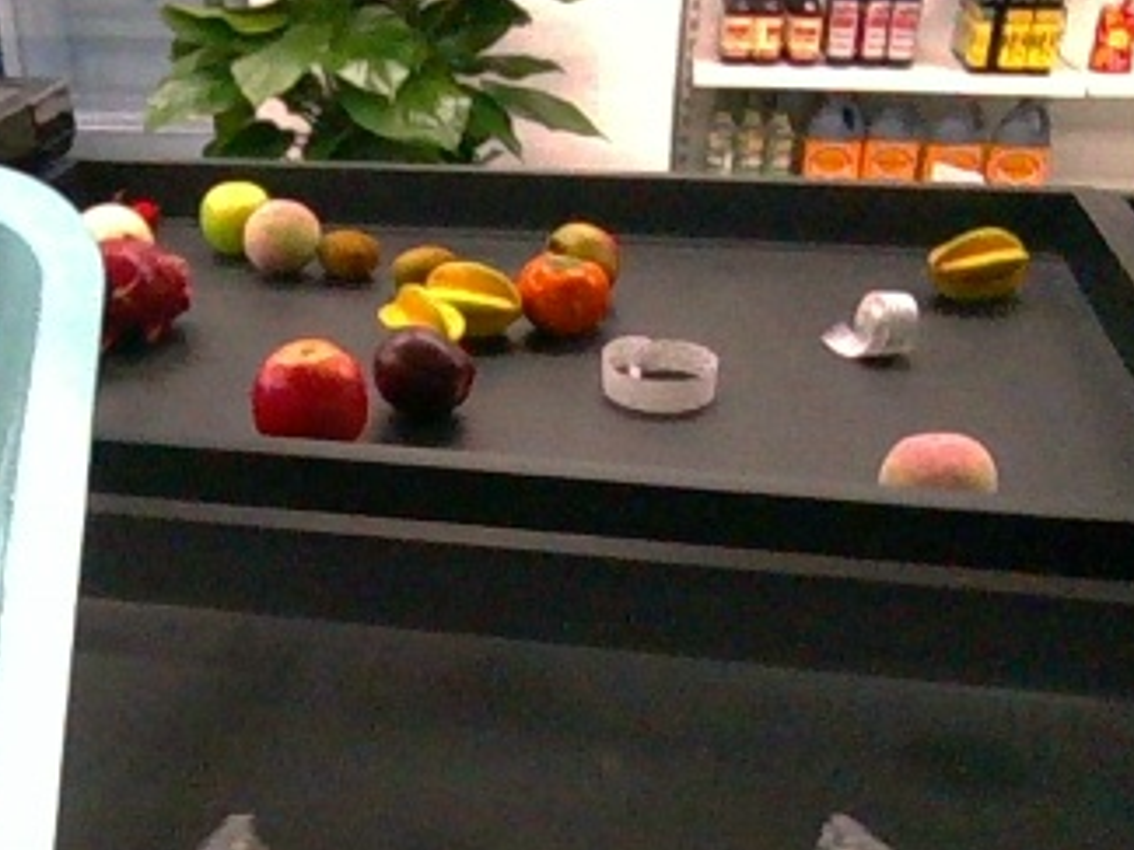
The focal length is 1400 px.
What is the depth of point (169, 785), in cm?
76.5
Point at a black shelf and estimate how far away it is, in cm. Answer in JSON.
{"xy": [747, 431], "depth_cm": 111.8}
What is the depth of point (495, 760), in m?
0.781
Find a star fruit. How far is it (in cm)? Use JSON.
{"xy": [981, 260], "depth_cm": 132.2}
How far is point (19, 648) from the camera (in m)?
0.343
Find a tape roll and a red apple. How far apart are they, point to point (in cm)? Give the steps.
Tape roll: at (659, 376), depth ≈ 118.1 cm
Red apple: at (309, 393), depth ≈ 108.5 cm
Offset across the image ≈ 29.1 cm
Depth offset = 118.1 - 108.5 = 9.6 cm
Distance = √(offset across the image² + depth offset²) = √(29.1² + 9.6²) = 30.6 cm
